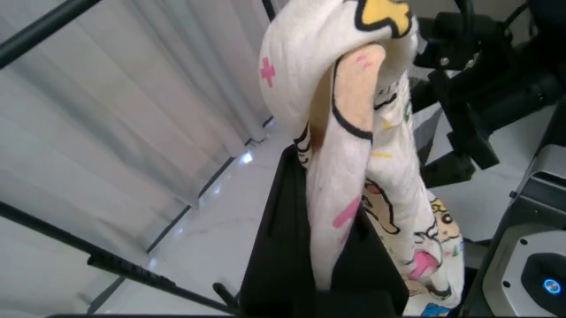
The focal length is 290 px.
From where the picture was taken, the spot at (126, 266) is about 693 millimeters away.
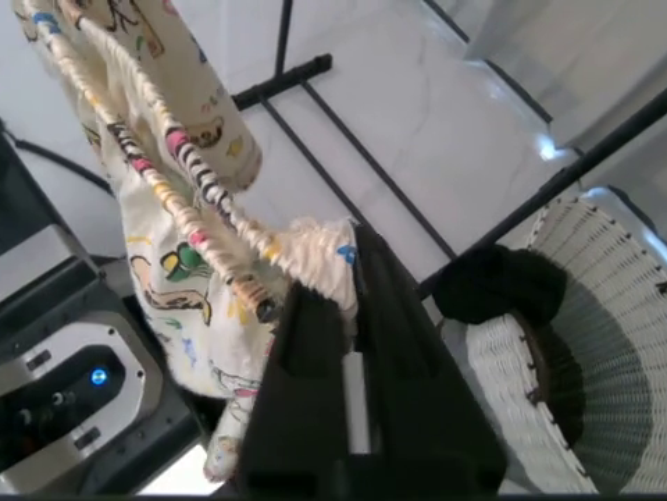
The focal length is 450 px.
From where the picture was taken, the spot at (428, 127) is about 1392 millimeters away.
